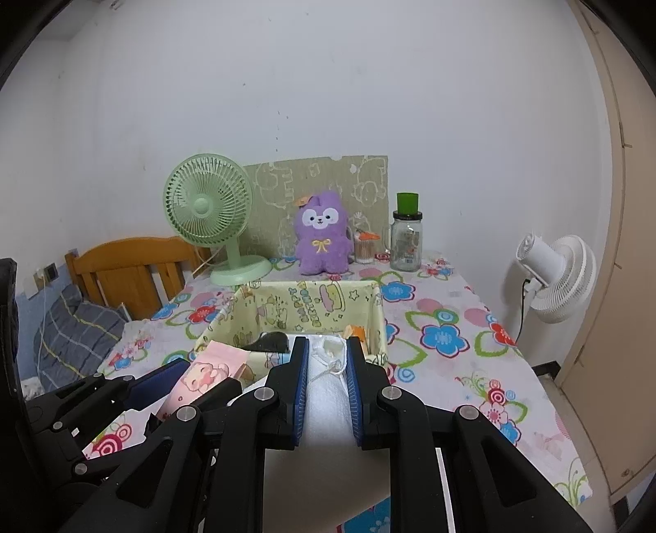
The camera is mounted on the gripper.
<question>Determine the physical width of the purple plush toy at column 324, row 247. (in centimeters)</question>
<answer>12.2</answer>
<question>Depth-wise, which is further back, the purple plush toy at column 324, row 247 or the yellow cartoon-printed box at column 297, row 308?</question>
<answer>purple plush toy</answer>
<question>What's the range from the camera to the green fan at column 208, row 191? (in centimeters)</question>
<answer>46.1</answer>
